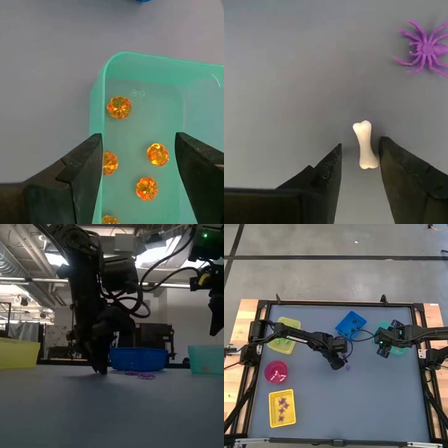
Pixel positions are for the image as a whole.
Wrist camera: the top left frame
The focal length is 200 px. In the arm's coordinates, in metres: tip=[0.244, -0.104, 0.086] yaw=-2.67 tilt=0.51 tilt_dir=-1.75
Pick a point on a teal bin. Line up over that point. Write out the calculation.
Teal bin: pixel (170, 60)
Where the gripper would land: (100, 134)
Error right in the image ~ 0.041 m
Error up in the image ~ 0.060 m
Image right, in the arm's axes = (cos(yaw), sin(yaw)) = (cos(-2.67), sin(-2.67)) = (-0.891, -0.454)
Image up, in the arm's axes = (-sin(yaw), cos(yaw)) = (0.454, -0.891)
Move = error right * image right + error up * image up = 0.041 * (-0.891, -0.454) + 0.060 * (0.454, -0.891) = (-0.009, -0.072) m
New position = tip + move = (0.244, -0.104) + (-0.009, -0.072) = (0.235, -0.176) m
Distance to move = sqrt((-0.009)**2 + (-0.072)**2) = 0.073 m
Lined up already (within 0.02 m)? 0.073 >= 0.02, so no
